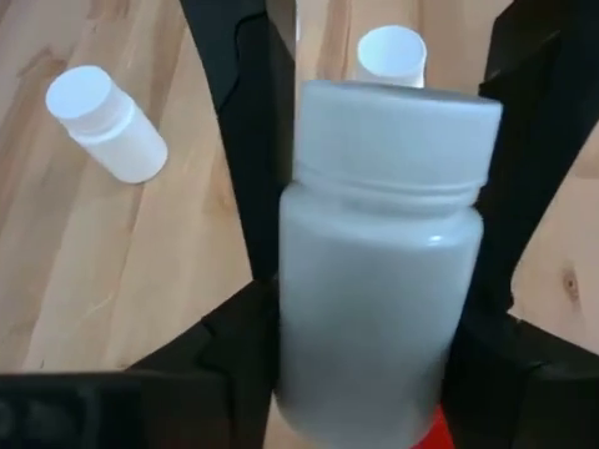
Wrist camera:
wrist cam up-down from the gripper's centerline to the white bottle at (379, 223): Up 33 mm
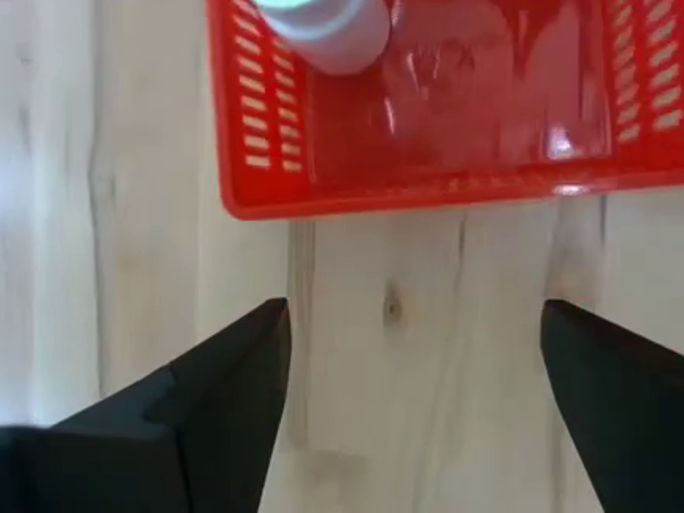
wrist cam up-down from the gripper's centerline to the red basket at (534, 92): Up 37 mm
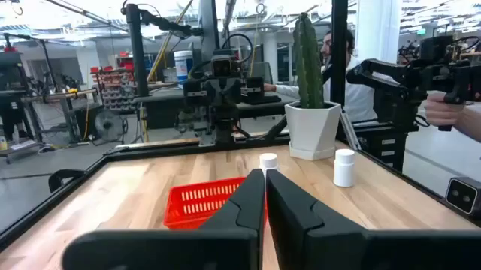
wrist cam up-down from the gripper's centerline to the red basket at (196, 199): Down 182 mm
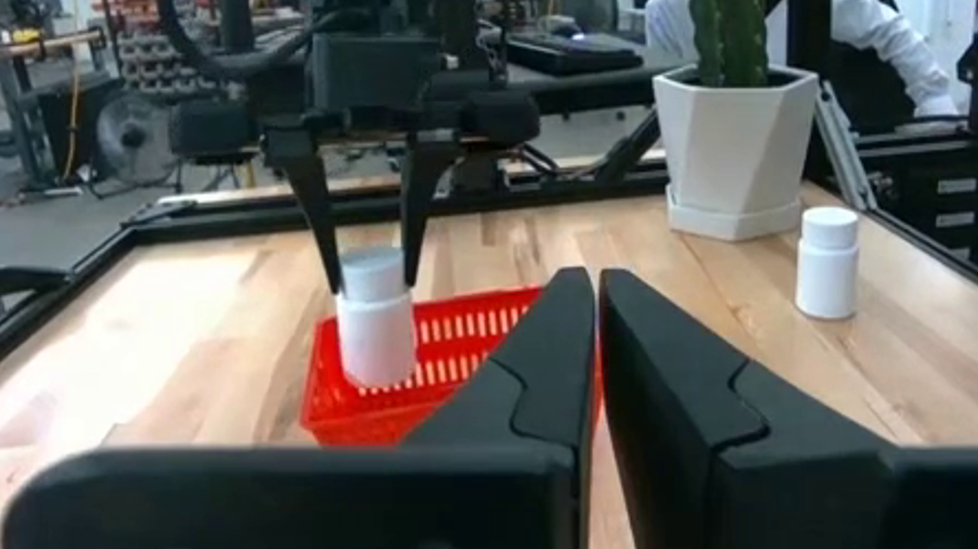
wrist cam up-down from the gripper's centerline to the red basket at (459, 325): Down 178 mm
